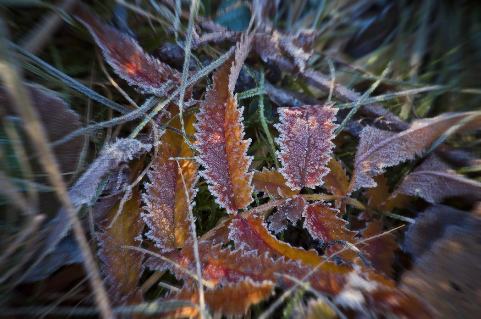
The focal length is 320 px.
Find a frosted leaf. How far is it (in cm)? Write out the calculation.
Pixel: (290, 266)
Endpoints: (149, 258), (421, 305)
Apparent span = sqrt((421 - 149)^2 + (305 - 258)^2) = 276 px
True span ≈ 8.0 cm
Depth = focal length * true span / apparent span = 320 * 8.0 / 276 = 9.3 cm
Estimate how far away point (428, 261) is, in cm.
10.9
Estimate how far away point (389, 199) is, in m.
0.12
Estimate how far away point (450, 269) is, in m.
0.10
